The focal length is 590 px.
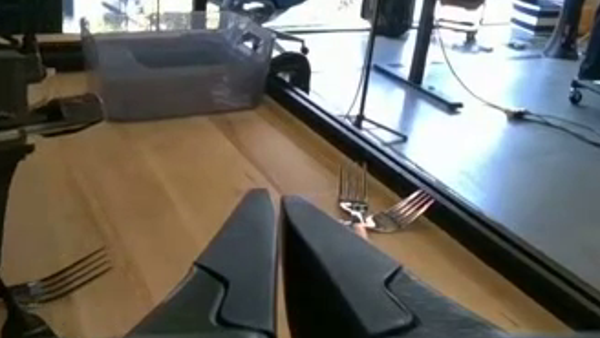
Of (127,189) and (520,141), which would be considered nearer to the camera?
(127,189)

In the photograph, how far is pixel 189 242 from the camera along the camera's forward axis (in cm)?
41.6

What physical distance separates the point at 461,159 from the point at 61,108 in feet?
8.297

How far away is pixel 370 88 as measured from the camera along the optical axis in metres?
3.581

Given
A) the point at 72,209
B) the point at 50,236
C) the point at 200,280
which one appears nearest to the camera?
the point at 200,280

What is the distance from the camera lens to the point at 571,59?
14.998 ft

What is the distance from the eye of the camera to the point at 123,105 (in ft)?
1.924

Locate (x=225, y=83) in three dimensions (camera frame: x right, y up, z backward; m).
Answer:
(-0.082, 0.094, -0.641)

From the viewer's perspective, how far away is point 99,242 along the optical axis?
0.401 m

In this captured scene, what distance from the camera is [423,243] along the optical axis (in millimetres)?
453

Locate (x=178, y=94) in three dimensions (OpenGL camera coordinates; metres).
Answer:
(-0.129, 0.079, -0.614)

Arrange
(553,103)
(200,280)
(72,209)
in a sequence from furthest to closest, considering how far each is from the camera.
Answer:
1. (553,103)
2. (72,209)
3. (200,280)

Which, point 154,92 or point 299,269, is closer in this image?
point 299,269

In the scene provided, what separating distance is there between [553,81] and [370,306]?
14.189 ft

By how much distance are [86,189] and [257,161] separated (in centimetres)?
15.7

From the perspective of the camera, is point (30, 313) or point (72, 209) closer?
point (30, 313)

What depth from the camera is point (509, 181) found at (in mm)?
2604

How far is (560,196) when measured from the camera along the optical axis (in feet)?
8.324

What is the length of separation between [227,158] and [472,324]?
487 millimetres

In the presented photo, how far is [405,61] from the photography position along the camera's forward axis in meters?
3.859

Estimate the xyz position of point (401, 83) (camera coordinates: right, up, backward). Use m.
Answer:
(0.602, 0.524, -3.647)

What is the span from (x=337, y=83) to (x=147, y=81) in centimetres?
295.0

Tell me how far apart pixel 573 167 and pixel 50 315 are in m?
2.843
